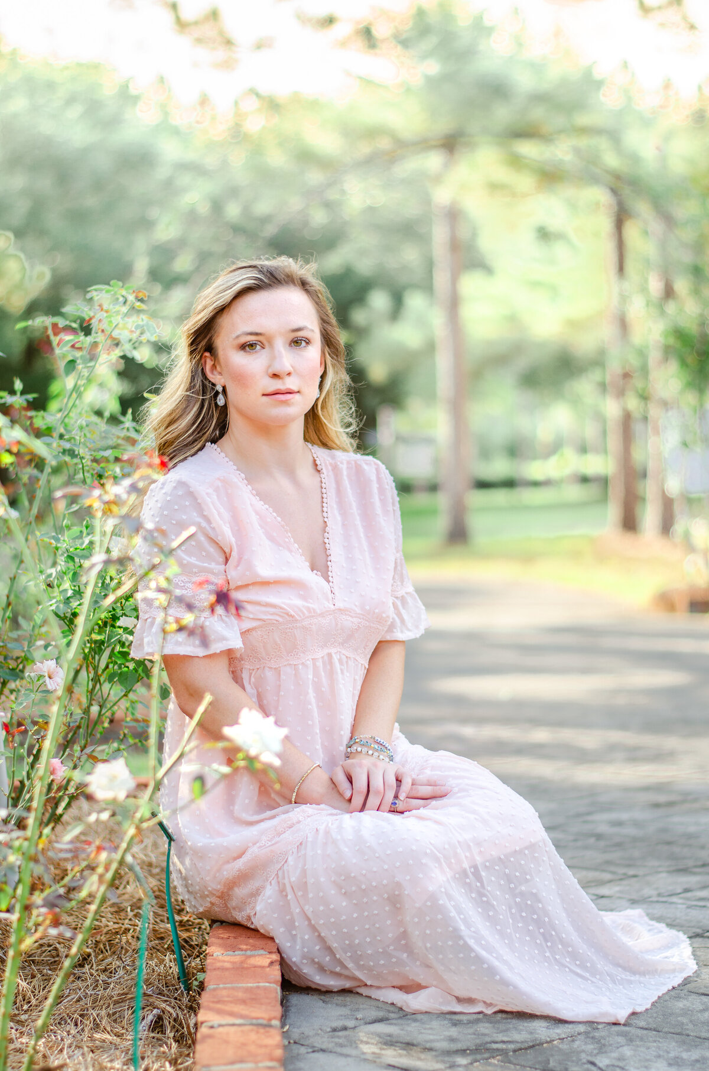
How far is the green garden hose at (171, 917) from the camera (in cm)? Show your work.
Endpoints: (164, 823), (182, 986)
Physical span ≈ 31.1 cm
Span in the image = √((182 - 164)² + (986 - 823)²) = 164 px
Focal length ≈ 1260 px
Depth = focal length · physical span / span in the image = 1260 · 31.1 / 164 = 238.9 cm
